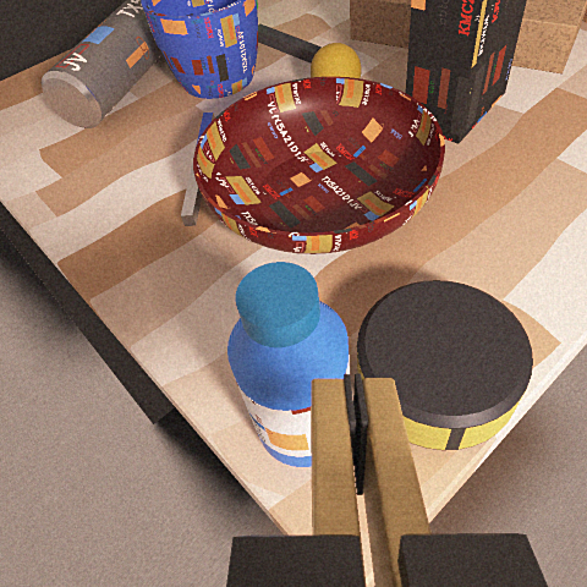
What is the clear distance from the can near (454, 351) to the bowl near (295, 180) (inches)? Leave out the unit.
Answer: 1.6
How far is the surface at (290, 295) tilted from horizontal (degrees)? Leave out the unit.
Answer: 0
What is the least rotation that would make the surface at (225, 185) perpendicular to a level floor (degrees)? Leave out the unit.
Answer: 52
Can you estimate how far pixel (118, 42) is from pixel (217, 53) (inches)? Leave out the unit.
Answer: 3.7
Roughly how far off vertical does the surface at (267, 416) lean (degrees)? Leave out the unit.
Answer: 0
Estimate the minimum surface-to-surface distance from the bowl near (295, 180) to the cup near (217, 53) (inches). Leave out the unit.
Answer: 2.5
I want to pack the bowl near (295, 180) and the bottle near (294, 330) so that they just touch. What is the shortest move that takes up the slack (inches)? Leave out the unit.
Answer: 2.7
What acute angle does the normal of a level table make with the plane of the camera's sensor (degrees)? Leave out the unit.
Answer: 52
